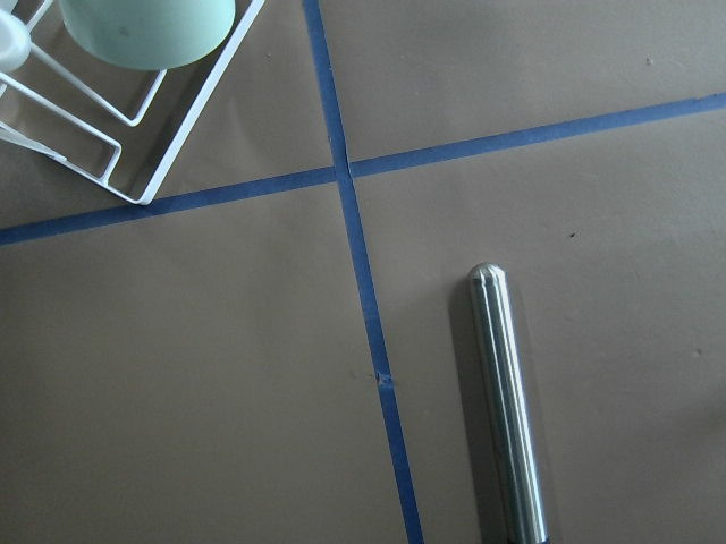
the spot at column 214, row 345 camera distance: 33 cm
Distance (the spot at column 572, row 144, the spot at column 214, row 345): 26 cm
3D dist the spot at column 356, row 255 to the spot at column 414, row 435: 12 cm
